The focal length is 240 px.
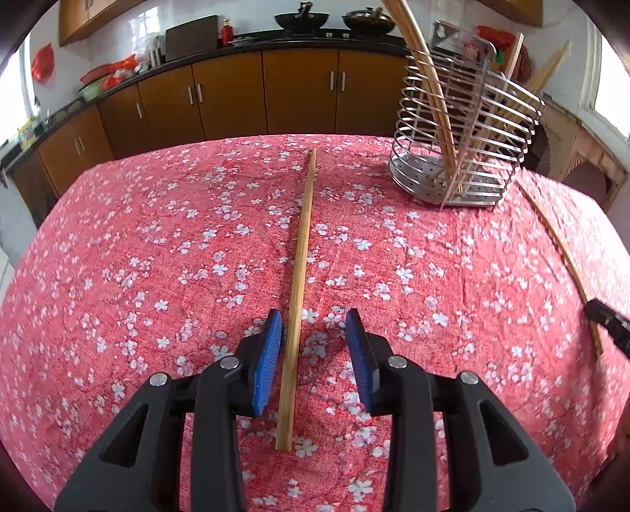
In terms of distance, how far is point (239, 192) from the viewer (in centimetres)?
20.4

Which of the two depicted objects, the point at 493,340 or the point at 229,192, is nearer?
the point at 493,340

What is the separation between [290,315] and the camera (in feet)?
0.42

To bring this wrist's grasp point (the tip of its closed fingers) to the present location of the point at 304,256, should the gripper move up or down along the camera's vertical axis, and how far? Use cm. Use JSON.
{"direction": "up", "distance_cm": 3.5}

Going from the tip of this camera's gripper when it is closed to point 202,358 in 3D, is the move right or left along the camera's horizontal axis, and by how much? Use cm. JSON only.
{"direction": "left", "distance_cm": 6.0}

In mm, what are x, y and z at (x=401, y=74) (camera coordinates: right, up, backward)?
(454, 946, -942)

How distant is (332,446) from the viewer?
0.286 ft

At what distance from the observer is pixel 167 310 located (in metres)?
0.13

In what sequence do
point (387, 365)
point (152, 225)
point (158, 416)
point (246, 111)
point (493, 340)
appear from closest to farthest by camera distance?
1. point (158, 416)
2. point (387, 365)
3. point (493, 340)
4. point (152, 225)
5. point (246, 111)

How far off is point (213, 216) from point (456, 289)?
19.1 cm

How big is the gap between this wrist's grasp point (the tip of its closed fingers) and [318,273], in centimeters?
3.1

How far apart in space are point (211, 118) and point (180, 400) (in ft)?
4.69

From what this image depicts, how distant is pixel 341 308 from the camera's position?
135mm

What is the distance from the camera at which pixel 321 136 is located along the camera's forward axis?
0.28 metres

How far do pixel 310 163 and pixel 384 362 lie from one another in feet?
0.65

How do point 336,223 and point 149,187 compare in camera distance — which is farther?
point 149,187

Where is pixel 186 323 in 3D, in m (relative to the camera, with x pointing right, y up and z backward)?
(-0.075, -0.040, -0.125)

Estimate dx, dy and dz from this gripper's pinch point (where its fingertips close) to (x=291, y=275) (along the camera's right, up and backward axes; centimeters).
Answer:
(-1.4, 2.3, -1.9)

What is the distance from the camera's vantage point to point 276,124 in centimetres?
118.4

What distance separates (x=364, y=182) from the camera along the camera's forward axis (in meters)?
0.21

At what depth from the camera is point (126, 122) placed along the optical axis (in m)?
1.01

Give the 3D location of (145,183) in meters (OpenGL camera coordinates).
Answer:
(-0.196, 0.084, -0.223)

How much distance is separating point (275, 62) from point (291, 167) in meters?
1.11

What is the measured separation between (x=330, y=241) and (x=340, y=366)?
85mm

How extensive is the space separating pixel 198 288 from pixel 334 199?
12.6 centimetres

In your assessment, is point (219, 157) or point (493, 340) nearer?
point (493, 340)

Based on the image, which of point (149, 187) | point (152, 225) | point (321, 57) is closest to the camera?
point (152, 225)
